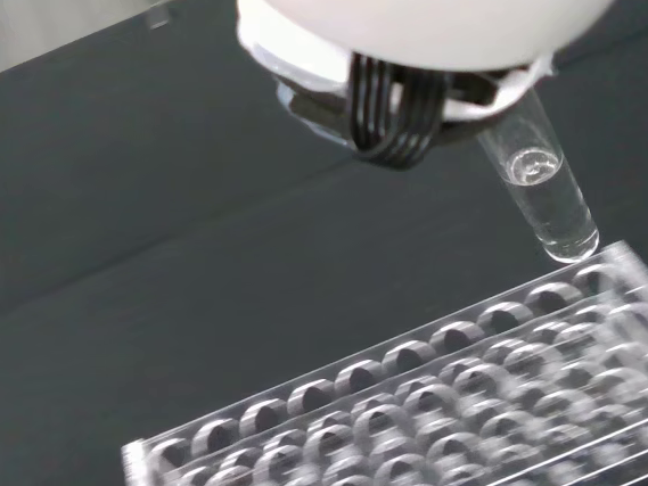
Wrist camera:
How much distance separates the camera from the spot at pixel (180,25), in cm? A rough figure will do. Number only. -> 69
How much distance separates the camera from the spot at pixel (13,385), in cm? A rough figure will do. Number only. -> 46
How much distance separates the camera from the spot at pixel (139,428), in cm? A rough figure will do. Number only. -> 41
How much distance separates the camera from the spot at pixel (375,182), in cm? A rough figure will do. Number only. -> 49
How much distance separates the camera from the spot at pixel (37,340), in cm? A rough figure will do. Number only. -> 47
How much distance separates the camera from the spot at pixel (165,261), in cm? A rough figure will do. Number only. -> 49
